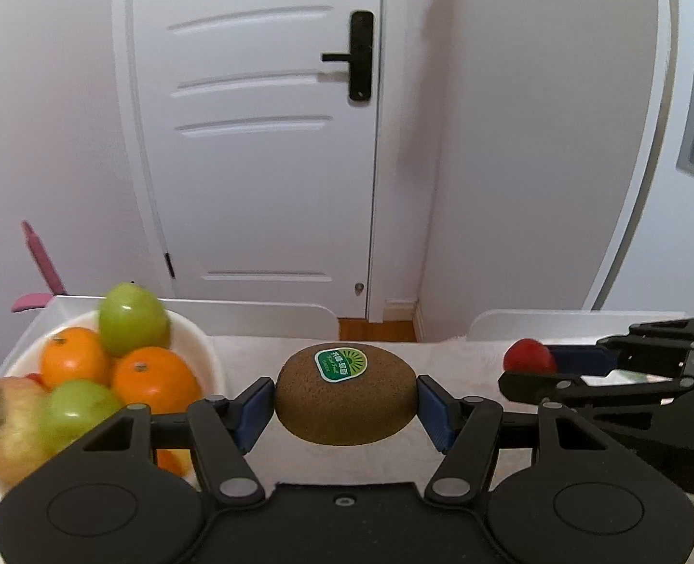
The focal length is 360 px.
Which of the two, the surface at <330, 395> or the surface at <477, 14>, is further from the camera? Reply in plain English. Answer: Of the surface at <330, 395> and the surface at <477, 14>, the more remote from the camera is the surface at <477, 14>.
Of the two, the surface at <382, 210> and the surface at <190, 339>, which one is farther back? Reply in plain English. Answer: Checking the surface at <382, 210> against the surface at <190, 339>, the farther from the camera turns out to be the surface at <382, 210>.
Would you say the surface at <543, 293> sits under 82 cm away from the camera? Answer yes or no. Answer: yes
Estimate the camera's range to the surface at <506, 144>. Reply in plain English. Answer: The distance from the camera to the surface at <506, 144> is 54.8 cm.
In this photo, does the surface at <296, 235> lie less than 70 cm from the point the shot was taken from? Answer yes or no. Answer: no
how far apart the surface at <382, 210> and the surface at <543, 293>
Reply in plain English. Answer: From the surface at <382, 210> to the surface at <543, 293> it is 73.4 cm.
